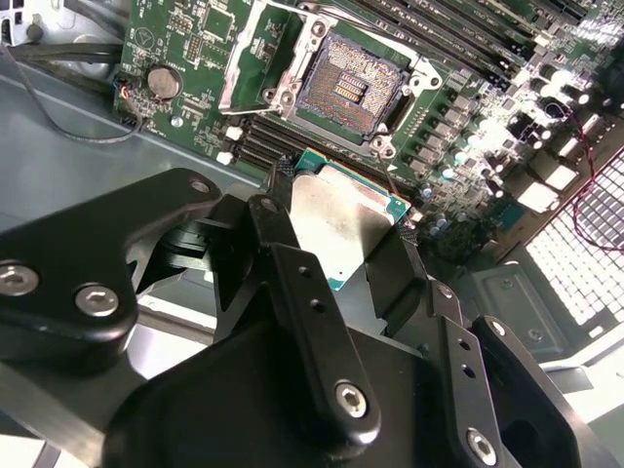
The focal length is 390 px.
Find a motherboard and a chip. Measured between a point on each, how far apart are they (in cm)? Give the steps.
Motherboard: pixel (462, 104), depth: about 25.4 cm
Chip: pixel (352, 87), depth: about 25.3 cm
Offset in the image plane: about 7.4 cm
Depth offset = 25.4 - 25.3 = 0.1 cm
Distance = sqrt(offset in the image plane^2 + depth offset^2) = sqrt(7.4^2 + 0.1^2) = 7.4 cm
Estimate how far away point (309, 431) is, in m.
0.062
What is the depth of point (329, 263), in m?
0.153
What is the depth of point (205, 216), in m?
0.106
